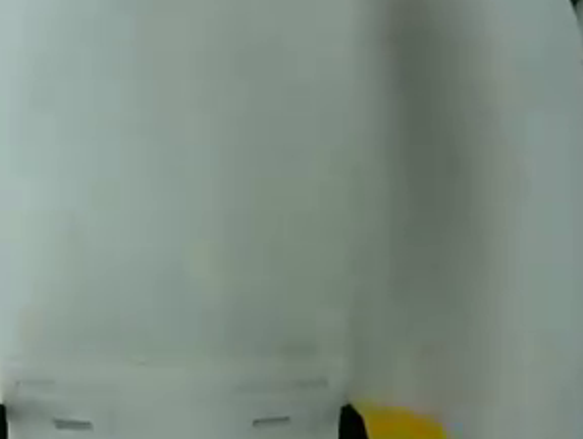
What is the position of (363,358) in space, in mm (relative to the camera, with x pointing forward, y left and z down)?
(134, -25, 44)

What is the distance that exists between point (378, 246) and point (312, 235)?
2.2 cm

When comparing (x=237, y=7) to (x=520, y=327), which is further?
(x=520, y=327)

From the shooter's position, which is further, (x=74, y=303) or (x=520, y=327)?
(x=520, y=327)

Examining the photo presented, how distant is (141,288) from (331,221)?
5.9 centimetres

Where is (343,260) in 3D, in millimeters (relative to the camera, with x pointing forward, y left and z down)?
(131, -16, 12)

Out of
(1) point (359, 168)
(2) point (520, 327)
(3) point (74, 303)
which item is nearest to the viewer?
(3) point (74, 303)

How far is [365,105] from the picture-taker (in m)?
0.133

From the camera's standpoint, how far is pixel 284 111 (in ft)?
0.412

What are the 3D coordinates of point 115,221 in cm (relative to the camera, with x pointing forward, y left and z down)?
(11.3, 4.8, 0.0)

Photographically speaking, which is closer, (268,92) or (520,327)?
(268,92)

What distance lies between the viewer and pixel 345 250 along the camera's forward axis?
131mm

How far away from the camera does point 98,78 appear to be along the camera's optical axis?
0.110 metres

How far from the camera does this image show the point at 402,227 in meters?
0.137

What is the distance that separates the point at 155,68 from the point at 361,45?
66 mm

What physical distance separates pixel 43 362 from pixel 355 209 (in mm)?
105

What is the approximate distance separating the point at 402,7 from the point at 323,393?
13.1 centimetres

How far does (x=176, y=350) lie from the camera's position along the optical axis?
11.8 cm

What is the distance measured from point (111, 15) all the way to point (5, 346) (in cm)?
10.6

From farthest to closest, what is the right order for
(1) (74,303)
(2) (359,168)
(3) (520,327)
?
1. (3) (520,327)
2. (2) (359,168)
3. (1) (74,303)

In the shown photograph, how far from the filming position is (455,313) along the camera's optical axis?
0.144 meters

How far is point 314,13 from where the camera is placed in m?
0.128

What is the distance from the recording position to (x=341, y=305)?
0.431ft
